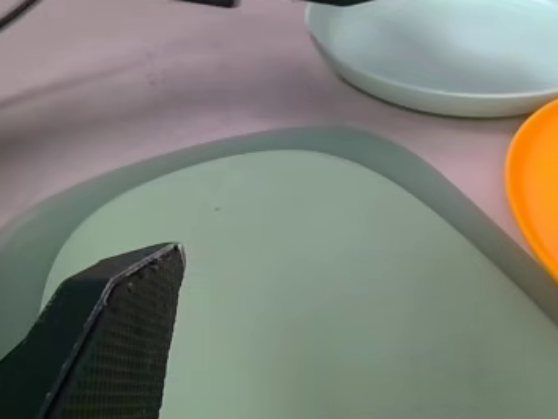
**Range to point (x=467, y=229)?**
Point (x=467, y=229) sits about 0.263 m away.

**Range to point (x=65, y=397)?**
Point (x=65, y=397) sits about 0.062 m away.

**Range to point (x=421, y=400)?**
Point (x=421, y=400) sits about 0.206 m away.

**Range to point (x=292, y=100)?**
Point (x=292, y=100) sits about 0.352 m away.

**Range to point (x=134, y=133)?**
Point (x=134, y=133) sits about 0.337 m away.

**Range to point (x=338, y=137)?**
Point (x=338, y=137) sits about 0.319 m away.

